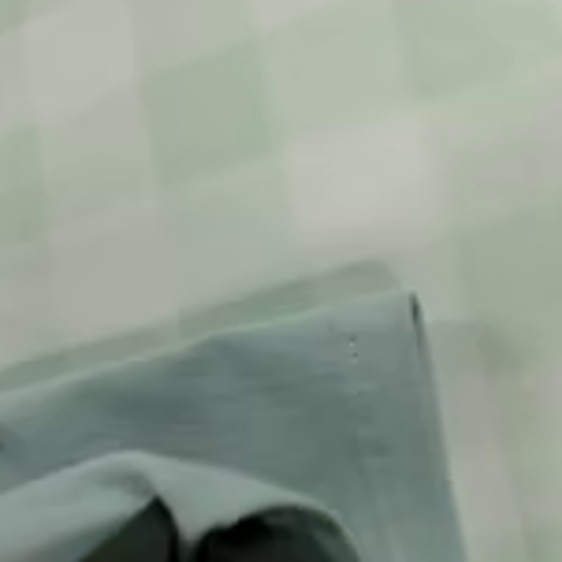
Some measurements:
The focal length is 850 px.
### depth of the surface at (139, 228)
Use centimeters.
~25.5 centimeters.

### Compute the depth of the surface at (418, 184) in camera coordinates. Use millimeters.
~234 millimeters.

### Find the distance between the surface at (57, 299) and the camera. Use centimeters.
~25.7 centimeters.

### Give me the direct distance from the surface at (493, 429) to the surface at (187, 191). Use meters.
~0.109 meters.

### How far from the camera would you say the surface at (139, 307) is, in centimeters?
~24.8 centimeters.

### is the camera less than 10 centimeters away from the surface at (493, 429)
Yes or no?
No.

